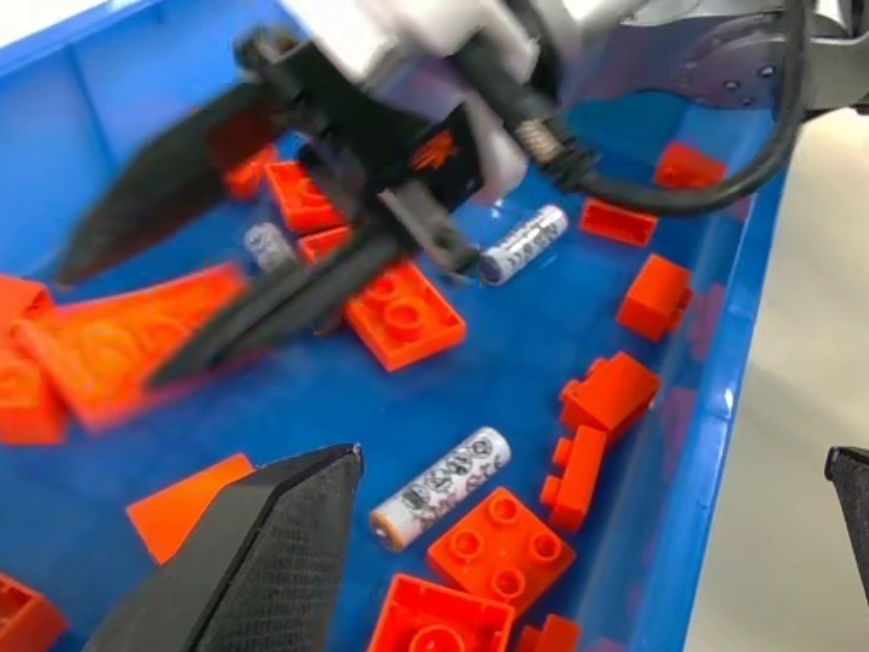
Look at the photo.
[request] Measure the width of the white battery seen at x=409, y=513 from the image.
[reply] ~13 millimetres
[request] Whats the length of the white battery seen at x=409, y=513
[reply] ~46 millimetres
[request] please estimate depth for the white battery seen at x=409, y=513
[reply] ~183 millimetres
